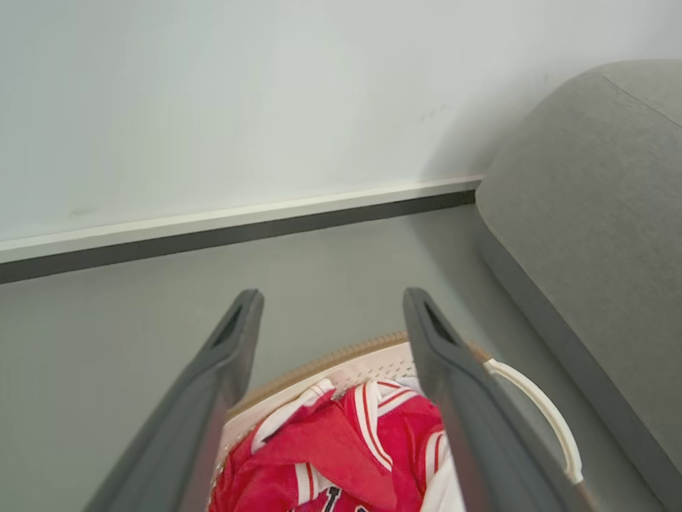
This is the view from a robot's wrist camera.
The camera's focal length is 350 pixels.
Q: I'd like the distance from the camera to pixel (315, 180). Answer in inches.
A: It's 21.1 inches away.
Q: Give the depth of the clothing at (331, 455) relative to the camera. Answer in inches.
A: It's roughly 11.3 inches from the lens.
Q: What is the depth value of pixel (259, 264) in inches?
A: About 21.1 inches.
Q: Distance from camera to pixel (519, 107) minus distance to pixel (142, 359): what is it in inches?
A: About 7.0 inches.
Q: Work out which of pixel (179, 193) and pixel (288, 62) is closer to the camera.
A: Pixel (288, 62) sits closer.
Q: Given 9 inches, is pixel (187, 305) nearer the camera than that?
A: no
Q: How far does the clothing at (331, 455) sit from pixel (288, 62) in inches?
A: Roughly 15.8 inches in a straight line.
